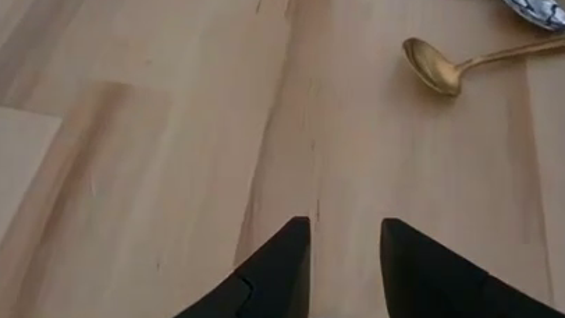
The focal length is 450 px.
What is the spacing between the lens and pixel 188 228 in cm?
19.2

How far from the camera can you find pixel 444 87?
0.226 meters

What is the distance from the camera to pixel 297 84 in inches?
9.26

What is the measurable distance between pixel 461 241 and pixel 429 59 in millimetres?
97

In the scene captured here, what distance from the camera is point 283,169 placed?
0.688 ft

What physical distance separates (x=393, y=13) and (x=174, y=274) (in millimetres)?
193

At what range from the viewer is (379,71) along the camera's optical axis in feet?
0.802

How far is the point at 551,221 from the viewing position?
207mm

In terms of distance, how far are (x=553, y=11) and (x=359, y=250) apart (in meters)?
0.201

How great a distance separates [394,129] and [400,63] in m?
0.045

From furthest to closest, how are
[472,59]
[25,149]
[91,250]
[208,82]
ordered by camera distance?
[472,59]
[208,82]
[25,149]
[91,250]

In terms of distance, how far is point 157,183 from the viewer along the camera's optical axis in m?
0.201

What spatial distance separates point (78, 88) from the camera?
0.732 ft

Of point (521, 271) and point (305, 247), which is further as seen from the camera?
point (521, 271)

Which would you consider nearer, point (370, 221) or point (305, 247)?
point (305, 247)

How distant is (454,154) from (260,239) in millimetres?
106

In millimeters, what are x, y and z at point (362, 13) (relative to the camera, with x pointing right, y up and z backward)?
(48, 86, -266)

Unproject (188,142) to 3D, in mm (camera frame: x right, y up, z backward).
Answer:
(-43, 7, -213)

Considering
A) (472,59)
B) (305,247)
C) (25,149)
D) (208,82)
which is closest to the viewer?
(305,247)

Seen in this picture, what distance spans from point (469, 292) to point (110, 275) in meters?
0.150

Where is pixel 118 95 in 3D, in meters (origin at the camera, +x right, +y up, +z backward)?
(-0.079, 0.030, -0.223)

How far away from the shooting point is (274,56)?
243 millimetres

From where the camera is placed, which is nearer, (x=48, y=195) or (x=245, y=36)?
(x=48, y=195)
